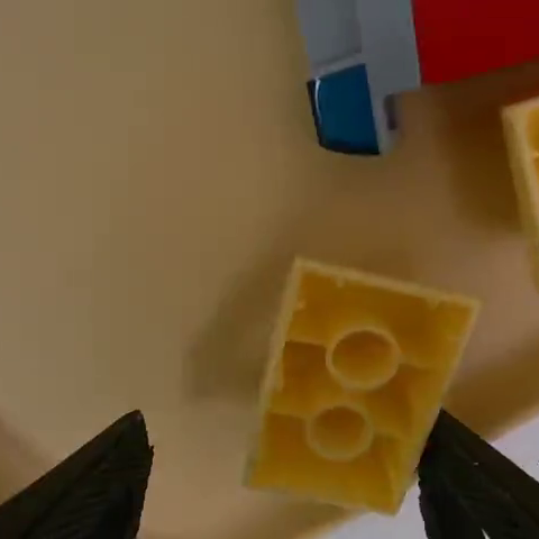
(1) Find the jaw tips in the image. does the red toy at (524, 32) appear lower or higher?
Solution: higher
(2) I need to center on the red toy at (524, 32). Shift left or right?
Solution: right
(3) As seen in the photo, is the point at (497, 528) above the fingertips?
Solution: no
